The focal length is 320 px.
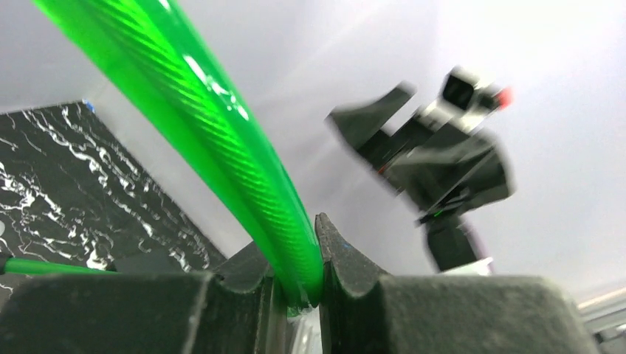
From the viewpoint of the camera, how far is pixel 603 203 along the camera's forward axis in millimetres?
611

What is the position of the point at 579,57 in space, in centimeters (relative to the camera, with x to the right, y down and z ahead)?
(45.1, -20.4, 52.1)

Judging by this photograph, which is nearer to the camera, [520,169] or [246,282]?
[246,282]

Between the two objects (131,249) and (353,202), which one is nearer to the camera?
(131,249)

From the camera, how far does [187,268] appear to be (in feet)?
2.164

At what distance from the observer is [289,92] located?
647mm

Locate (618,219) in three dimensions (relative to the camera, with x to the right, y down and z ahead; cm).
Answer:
(61.0, 7.7, 61.8)

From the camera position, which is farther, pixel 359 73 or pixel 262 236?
pixel 359 73

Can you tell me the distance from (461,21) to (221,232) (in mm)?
665

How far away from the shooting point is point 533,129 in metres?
0.584

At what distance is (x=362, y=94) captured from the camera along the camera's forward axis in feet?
2.059

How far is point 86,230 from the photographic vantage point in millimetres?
532

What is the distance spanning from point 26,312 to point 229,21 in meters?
0.679

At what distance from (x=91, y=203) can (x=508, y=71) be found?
77.8 cm

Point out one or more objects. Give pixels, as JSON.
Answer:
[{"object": "green cable", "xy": [221, 133]}]

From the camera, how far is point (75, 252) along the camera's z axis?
19.69 inches

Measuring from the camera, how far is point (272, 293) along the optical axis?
0.074 metres

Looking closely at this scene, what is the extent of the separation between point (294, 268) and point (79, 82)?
743 millimetres
